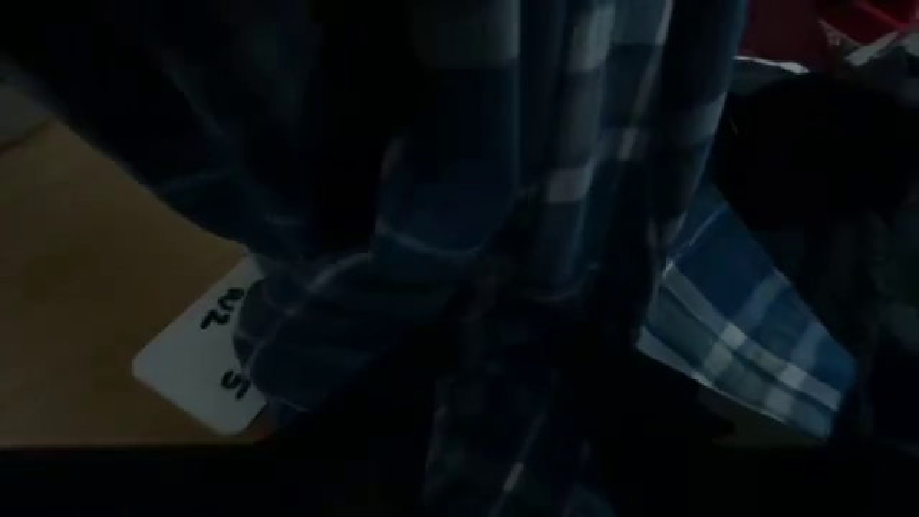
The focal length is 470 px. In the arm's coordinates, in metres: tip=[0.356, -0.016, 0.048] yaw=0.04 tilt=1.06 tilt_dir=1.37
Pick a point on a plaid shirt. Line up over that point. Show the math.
Plaid shirt: pixel (501, 287)
Where the gripper would land: (505, 344)
Offset right in the image ≈ -0.007 m
Offset up in the image ≈ 0.007 m
Image right, in the arm's axes = (cos(yaw), sin(yaw)) = (cos(0.04), sin(0.04)) = (0.999, 0.040)
Image up, in the arm's axes = (-sin(yaw), cos(yaw)) = (-0.040, 0.999)
Move = offset right × image right + offset up × image up = -0.007 × (0.999, 0.040) + 0.007 × (-0.040, 0.999) = (-0.007, 0.007) m
Target = tip + move = (0.356, -0.016) + (-0.007, 0.007) = (0.349, -0.009) m
Length of the move = √((-0.007)² + 0.007²) = 0.010 m
Lined up already (within 0.02 m)? 0.010 < 0.02, so yes
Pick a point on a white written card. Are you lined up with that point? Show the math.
White written card: pixel (201, 358)
Where the gripper would land: (505, 344)
Offset right in the image ≈ -0.068 m
Offset up in the image ≈ 0.004 m
Image right, in the arm's axes = (cos(yaw), sin(yaw)) = (cos(0.04), sin(0.04)) = (0.999, 0.040)
Image up, in the arm's axes = (-sin(yaw), cos(yaw)) = (-0.040, 0.999)
Move = offset right × image right + offset up × image up = -0.068 × (0.999, 0.040) + 0.004 × (-0.040, 0.999) = (-0.068, 0.001) m
Target = tip + move = (0.356, -0.016) + (-0.068, 0.001) = (0.288, -0.015) m
Length of the move = √((-0.068)² + 0.001²) = 0.068 m
Lined up (within 0.02 m)? 0.068 ≥ 0.02, so no
